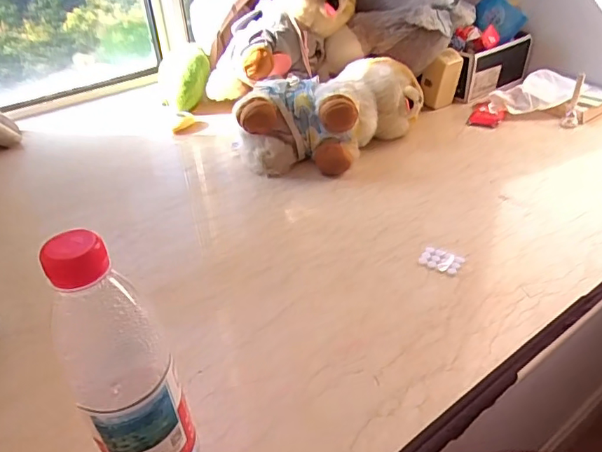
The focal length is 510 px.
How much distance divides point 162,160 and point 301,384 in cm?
49.5

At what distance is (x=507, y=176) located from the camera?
2.323 feet

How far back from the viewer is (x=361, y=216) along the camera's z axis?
66.4cm

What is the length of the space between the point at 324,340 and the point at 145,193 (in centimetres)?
37.2

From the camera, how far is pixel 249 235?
64.7 cm

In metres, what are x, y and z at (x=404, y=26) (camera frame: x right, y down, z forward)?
(0.159, -0.308, 0.782)

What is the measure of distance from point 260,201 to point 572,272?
1.284 ft

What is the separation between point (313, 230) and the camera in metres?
0.643

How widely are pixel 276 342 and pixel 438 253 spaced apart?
218 mm

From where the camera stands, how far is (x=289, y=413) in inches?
16.98

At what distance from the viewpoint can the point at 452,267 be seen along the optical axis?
0.564 m

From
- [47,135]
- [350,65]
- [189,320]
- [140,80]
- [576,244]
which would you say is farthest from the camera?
[140,80]

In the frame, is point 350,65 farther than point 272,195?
Yes

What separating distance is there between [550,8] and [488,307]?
66.4 centimetres

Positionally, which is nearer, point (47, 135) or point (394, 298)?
point (394, 298)

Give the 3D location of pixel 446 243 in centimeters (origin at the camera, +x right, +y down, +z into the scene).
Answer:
(17.3, 2.1, 60.1)

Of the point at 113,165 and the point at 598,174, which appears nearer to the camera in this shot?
the point at 598,174

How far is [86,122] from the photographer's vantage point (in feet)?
3.044

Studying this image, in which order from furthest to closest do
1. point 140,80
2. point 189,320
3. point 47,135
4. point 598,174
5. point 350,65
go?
1. point 140,80
2. point 47,135
3. point 350,65
4. point 598,174
5. point 189,320

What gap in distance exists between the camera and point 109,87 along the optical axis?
1.010 m

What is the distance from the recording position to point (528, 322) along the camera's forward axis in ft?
1.628

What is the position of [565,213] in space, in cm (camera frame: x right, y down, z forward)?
(33.0, -1.6, 62.9)

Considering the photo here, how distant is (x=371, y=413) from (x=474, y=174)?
419 millimetres
